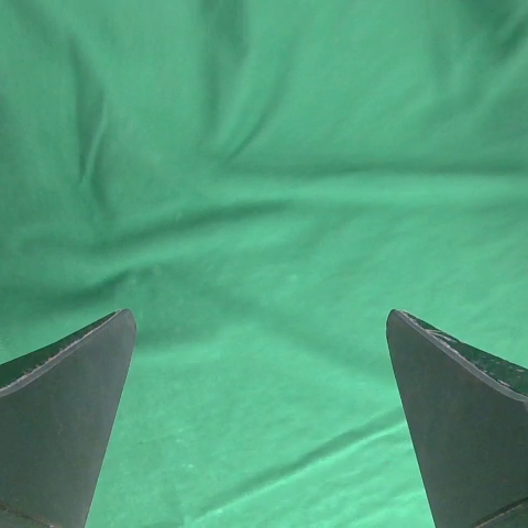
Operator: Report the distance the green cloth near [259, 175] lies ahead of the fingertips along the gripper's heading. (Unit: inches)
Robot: 5
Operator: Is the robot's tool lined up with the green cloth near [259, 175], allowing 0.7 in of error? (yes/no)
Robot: No
